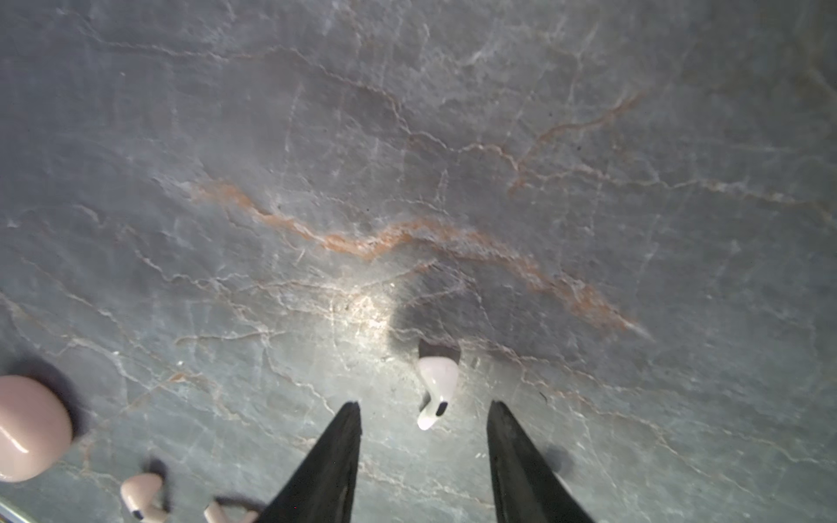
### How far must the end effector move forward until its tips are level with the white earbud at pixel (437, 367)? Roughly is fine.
0.02 m along the approach axis.

